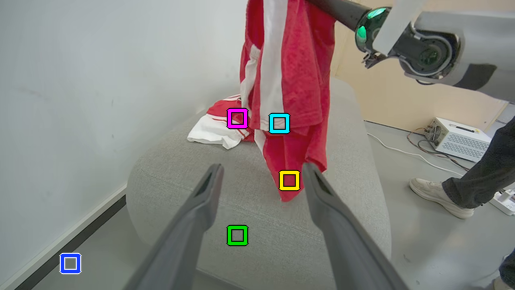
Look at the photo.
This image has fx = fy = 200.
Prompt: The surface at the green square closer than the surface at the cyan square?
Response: no

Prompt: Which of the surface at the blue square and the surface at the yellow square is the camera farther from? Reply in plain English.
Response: Seen from the camera, of the surface at the blue square and the surface at the yellow square the further one is the surface at the blue square.

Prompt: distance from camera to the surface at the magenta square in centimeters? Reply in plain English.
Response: Looking through the camera, the surface at the magenta square is about 45.8 cm away.

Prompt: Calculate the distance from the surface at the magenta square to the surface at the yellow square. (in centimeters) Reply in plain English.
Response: The distance from the surface at the magenta square to the surface at the yellow square is 21.0 cm.

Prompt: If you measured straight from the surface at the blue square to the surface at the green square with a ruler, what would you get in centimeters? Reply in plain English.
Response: A string stretched from the surface at the blue square to the surface at the green square would measure 53.5 cm.

